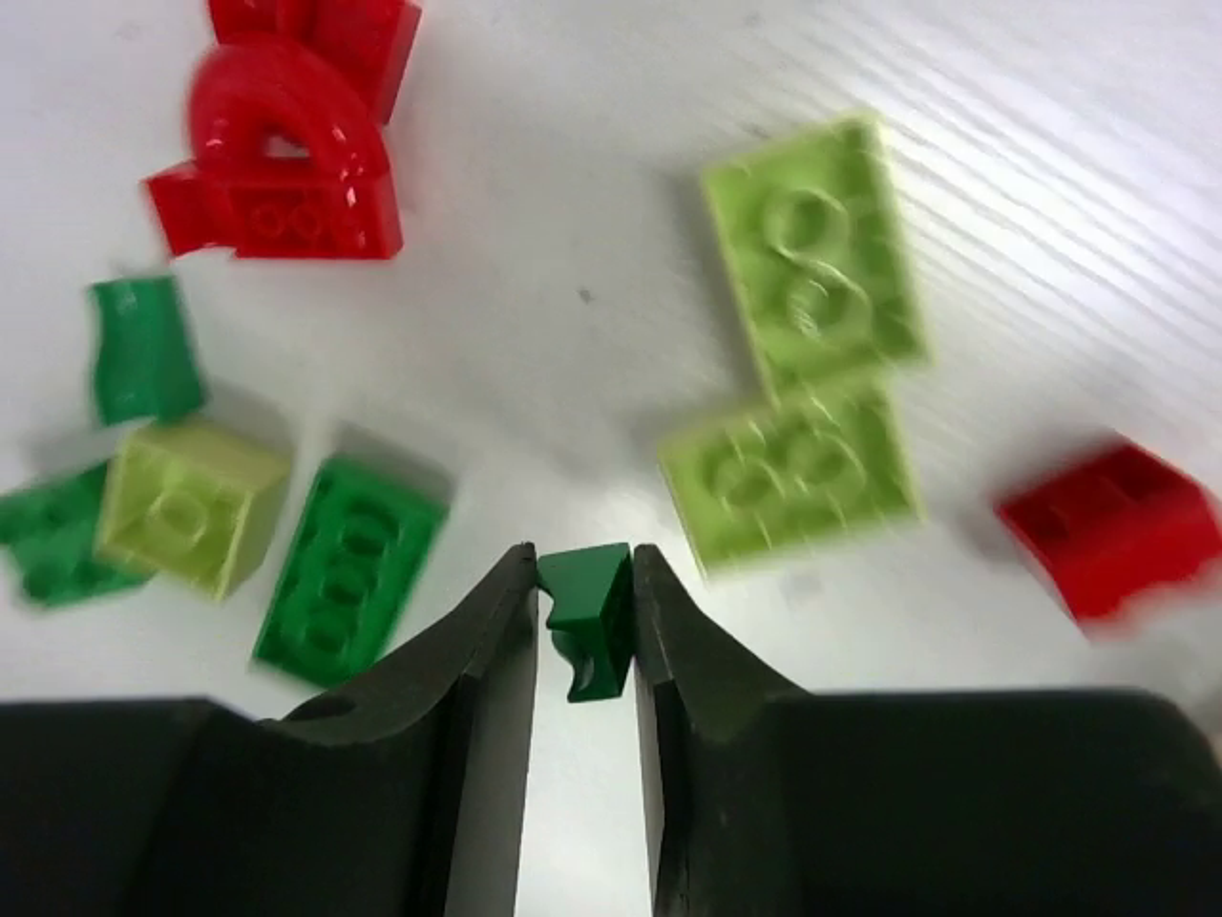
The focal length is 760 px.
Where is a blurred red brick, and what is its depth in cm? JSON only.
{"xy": [1108, 526], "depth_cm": 14.5}
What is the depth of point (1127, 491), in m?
0.15
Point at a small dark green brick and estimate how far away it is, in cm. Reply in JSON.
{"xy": [589, 640], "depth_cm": 12.6}
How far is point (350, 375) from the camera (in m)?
0.18
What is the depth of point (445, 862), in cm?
7.1
